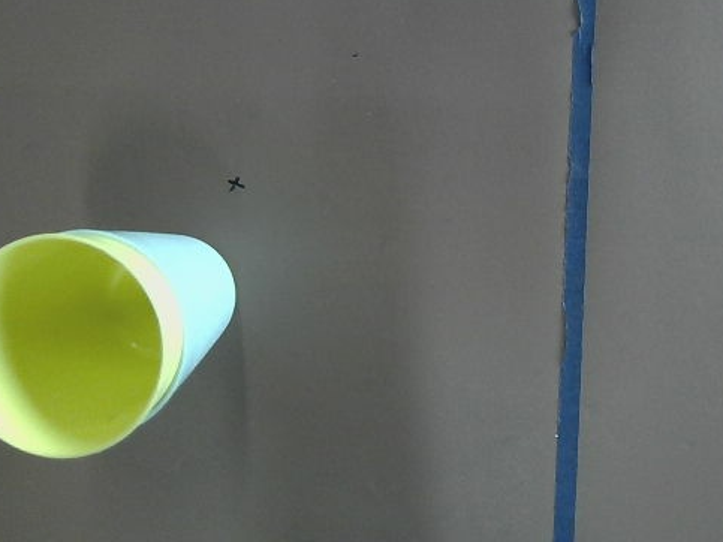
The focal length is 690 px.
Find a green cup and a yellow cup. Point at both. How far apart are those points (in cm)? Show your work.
Green cup: pixel (199, 288), depth ≈ 28.8 cm
Yellow cup: pixel (69, 348), depth ≈ 29.3 cm
Gap in the image plane ≈ 6.3 cm
Depth gap = 29.3 - 28.8 = 0.5 cm
Total distance = √(gap in the image plane² + depth gap²) = √(6.3² + 0.5²) = 6.3 cm
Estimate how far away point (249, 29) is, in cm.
33.3
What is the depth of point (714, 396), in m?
0.335
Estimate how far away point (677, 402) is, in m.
0.335
